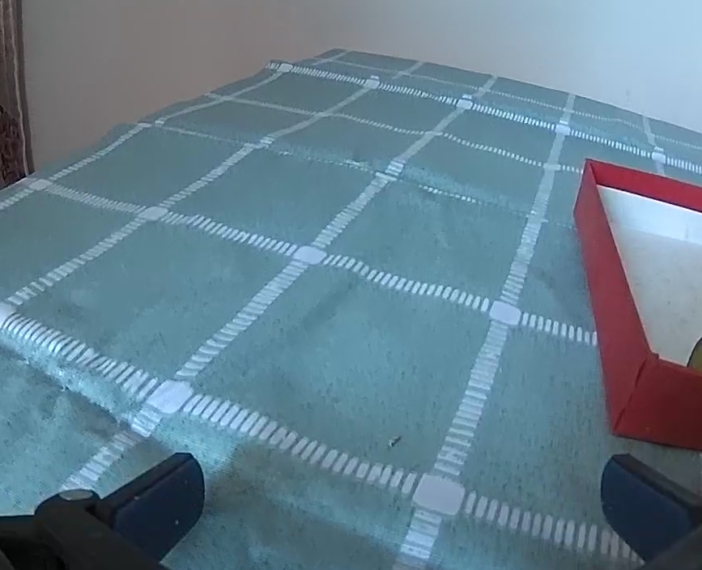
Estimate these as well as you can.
Guess how far pixel (x=300, y=291) is from the lens. Give it in centimeters. Leave out the unit.
=> 24.4
am i right that pixel (x=441, y=279) is further from camera than pixel (x=470, y=121)
(yes/no)
=> no
What's the 3D distance pixel (x=300, y=291) to pixel (x=470, y=121)? Give it in centimeters. Leave out the unit.
=> 29.3
